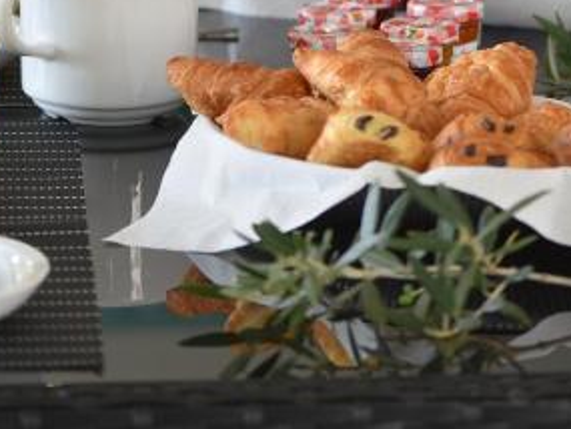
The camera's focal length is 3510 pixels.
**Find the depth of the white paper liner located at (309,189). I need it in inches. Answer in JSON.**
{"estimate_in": 66.2}

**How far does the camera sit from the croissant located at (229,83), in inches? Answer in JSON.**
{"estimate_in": 70.9}

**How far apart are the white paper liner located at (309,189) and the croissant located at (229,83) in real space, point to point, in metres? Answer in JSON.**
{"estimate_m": 0.137}

